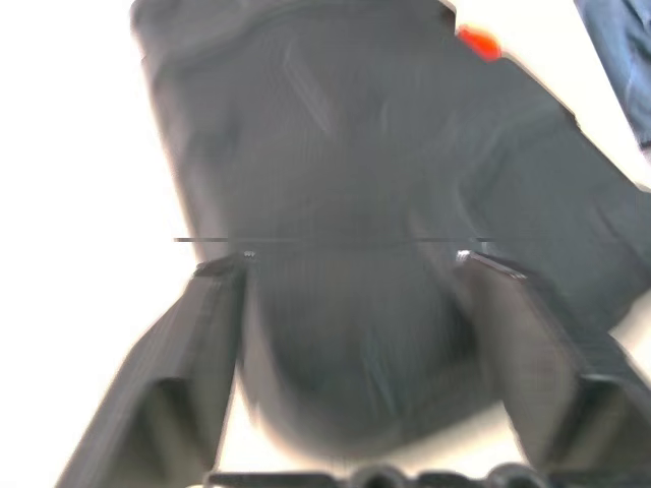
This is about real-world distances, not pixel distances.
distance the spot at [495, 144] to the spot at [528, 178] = 1.6 centimeters
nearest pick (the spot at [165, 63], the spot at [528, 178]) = the spot at [528, 178]
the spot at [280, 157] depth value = 13.6 centimeters
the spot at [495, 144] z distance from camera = 13.7 centimeters
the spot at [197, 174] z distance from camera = 14.0 centimeters
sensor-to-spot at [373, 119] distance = 14.1 centimeters
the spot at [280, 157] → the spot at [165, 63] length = 7.8 centimeters
